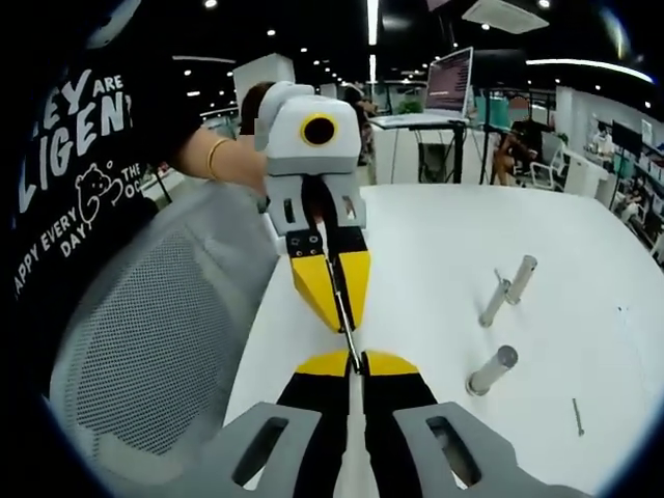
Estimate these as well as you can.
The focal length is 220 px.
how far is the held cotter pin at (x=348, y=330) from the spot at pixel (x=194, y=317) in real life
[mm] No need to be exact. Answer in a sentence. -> The held cotter pin at (x=348, y=330) lies at a distance from the spot at pixel (x=194, y=317) of about 189 mm.
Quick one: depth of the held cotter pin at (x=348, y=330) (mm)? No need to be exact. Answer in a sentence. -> The held cotter pin at (x=348, y=330) is at a depth of 116 mm.
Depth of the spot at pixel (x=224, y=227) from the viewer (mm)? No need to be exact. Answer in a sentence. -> In this image, the depth of the spot at pixel (x=224, y=227) is roughly 283 mm.
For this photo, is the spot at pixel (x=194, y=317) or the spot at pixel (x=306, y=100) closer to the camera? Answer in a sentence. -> Between the spot at pixel (x=306, y=100) and the spot at pixel (x=194, y=317), the nearer to the camera turns out to be the spot at pixel (x=306, y=100).
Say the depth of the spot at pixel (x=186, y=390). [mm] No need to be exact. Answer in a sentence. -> Relative to the camera, the spot at pixel (x=186, y=390) sits at a depth of 144 mm.
